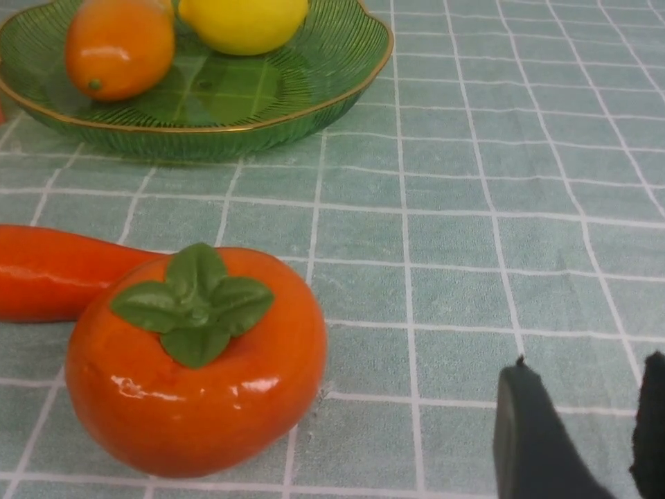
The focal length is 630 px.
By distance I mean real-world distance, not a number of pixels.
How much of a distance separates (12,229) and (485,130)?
0.925ft

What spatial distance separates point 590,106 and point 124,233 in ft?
1.05

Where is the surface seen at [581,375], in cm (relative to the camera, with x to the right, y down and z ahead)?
(10.7, 5.4, 26.7)

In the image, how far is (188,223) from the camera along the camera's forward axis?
332mm

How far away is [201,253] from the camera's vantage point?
228mm

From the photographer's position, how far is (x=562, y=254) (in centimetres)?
32.3

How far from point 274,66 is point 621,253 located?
27.1 centimetres

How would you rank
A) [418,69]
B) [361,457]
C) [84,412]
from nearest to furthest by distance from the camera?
[84,412] < [361,457] < [418,69]

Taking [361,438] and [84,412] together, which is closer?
[84,412]

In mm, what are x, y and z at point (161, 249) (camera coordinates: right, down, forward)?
(-86, 0, 318)

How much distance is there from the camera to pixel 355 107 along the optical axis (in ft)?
1.40

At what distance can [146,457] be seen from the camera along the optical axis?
0.20 metres

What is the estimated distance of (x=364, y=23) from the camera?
44.6 centimetres

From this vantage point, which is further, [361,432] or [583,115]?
[583,115]

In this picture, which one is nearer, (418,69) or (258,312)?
(258,312)

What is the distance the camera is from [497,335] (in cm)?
28.2

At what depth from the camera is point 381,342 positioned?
0.28 meters

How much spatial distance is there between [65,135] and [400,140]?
0.21 metres

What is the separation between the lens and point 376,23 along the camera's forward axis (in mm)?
436

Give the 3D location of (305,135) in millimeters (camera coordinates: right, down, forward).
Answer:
(-16, -67, 372)

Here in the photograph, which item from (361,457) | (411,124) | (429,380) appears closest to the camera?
(361,457)

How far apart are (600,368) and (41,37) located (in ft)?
1.33

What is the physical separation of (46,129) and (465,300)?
277 millimetres
